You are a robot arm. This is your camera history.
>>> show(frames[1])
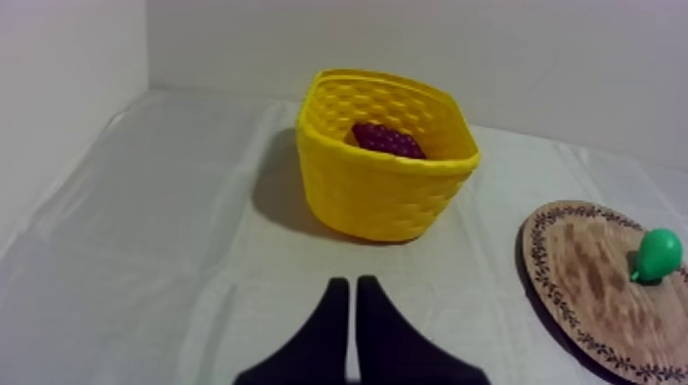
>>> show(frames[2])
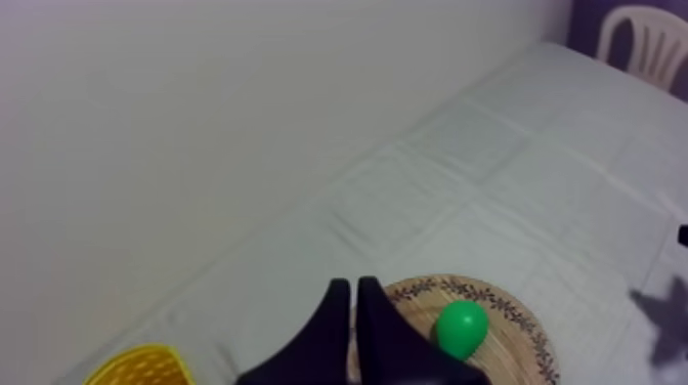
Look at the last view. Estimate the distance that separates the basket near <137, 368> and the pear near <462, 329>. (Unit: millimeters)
Estimated: 436 mm.
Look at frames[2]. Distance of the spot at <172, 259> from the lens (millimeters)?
It's about 557 mm away.
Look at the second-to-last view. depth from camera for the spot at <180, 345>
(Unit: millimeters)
Close to 292 mm.
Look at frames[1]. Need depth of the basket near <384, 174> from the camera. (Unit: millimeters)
The camera is 356 mm from the basket near <384, 174>.
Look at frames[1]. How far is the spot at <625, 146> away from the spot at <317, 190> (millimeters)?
Roughly 693 mm.
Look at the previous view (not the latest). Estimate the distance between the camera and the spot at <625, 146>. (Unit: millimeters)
It's roughly 682 mm from the lens.
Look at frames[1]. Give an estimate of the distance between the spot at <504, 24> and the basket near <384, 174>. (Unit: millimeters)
Close to 435 mm.
